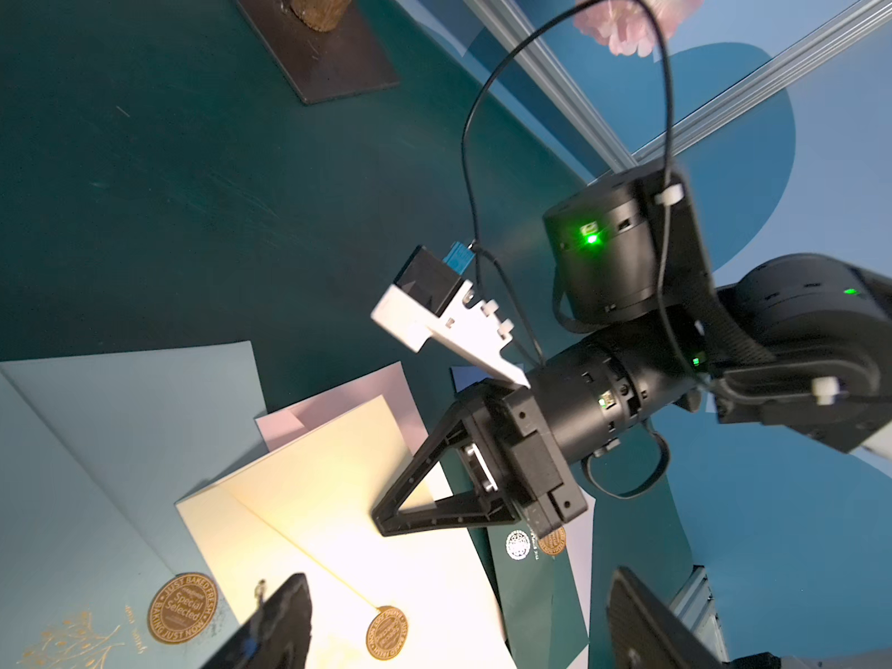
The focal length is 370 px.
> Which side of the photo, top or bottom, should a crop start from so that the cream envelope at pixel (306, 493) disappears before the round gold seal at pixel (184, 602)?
top
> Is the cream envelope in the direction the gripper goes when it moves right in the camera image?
no
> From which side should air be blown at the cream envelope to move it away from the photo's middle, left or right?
right
